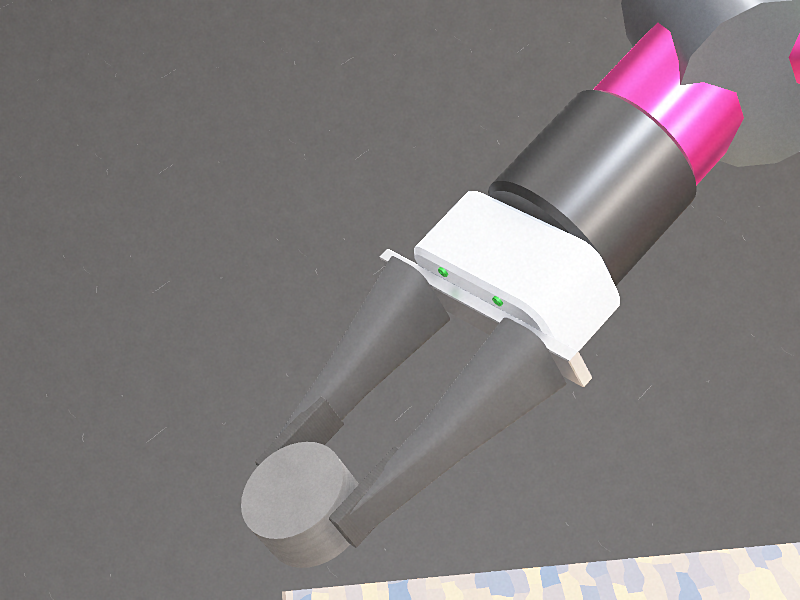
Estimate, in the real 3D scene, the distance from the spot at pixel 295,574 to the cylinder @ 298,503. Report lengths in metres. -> It's about 1.4 meters.
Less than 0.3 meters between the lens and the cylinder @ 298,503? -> no
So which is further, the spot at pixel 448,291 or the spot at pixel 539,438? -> The spot at pixel 539,438 is deeper.
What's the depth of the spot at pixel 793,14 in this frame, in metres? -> Roughly 0.6 meters.
